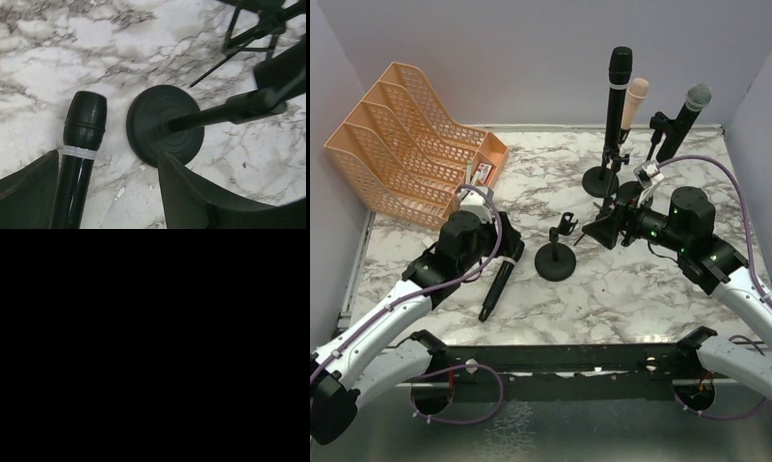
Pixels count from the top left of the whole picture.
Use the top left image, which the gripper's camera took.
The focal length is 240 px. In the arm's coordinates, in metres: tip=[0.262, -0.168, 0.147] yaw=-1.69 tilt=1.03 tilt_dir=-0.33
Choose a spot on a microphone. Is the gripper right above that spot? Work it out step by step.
Microphone: at (79, 160)
Going straight down, the gripper lands at: (79, 156)
Offset right in the picture ≈ 0.001 m
Offset up in the picture ≈ -0.005 m
Picture right, in the arm's axes = (cos(yaw), sin(yaw)) = (cos(-1.69), sin(-1.69)) = (-0.119, -0.993)
Picture up, in the arm's axes = (-sin(yaw), cos(yaw)) = (0.993, -0.119)
Move = offset right × picture right + offset up × picture up = 0.001 × (-0.119, -0.993) + (-0.005) × (0.993, -0.119) = (-0.005, 0.000) m
New position = tip + move = (0.262, -0.168) + (-0.005, 0.000) = (0.257, -0.168) m
Length of the move = √((-0.005)² + 0.000²) = 0.005 m
Lined up (within 0.02 m)? 0.005 < 0.02, so yes
